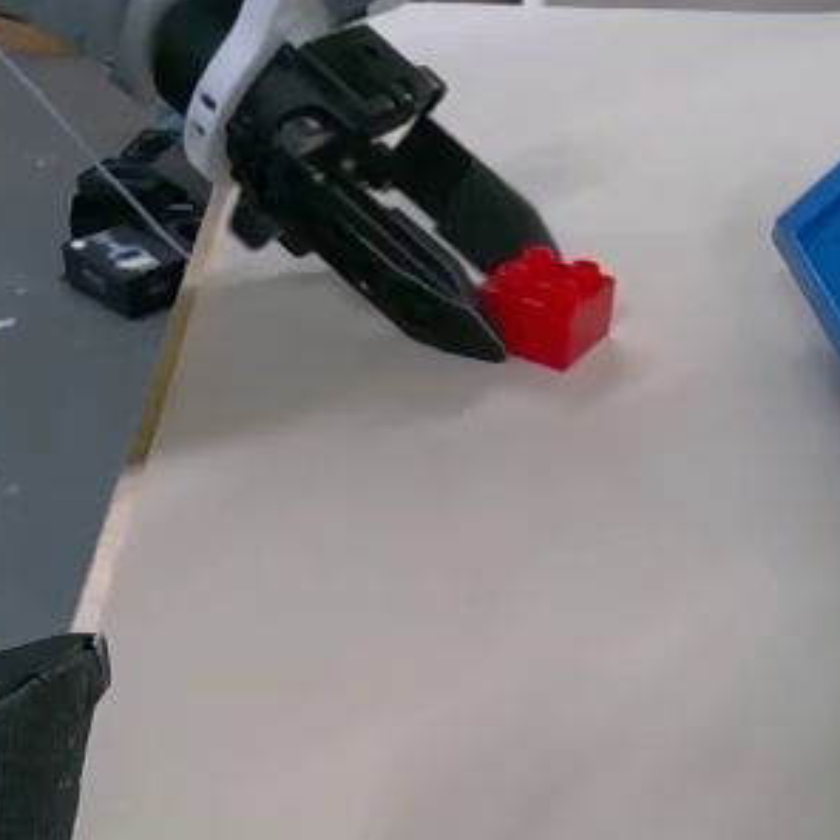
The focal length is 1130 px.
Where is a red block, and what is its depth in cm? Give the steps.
Position in the image: (546, 305)
Edges: (483, 288), (608, 326)
Apparent size = √((608 - 483)² + (326 - 288)²) = 131 px
Actual size ≈ 4.0 cm
Distance from the camera = focal length · actual size / apparent size = 1130 · 4.0 / 131 = 34.5 cm
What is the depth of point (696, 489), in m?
0.28
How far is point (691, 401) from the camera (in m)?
0.32
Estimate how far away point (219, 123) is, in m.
0.32
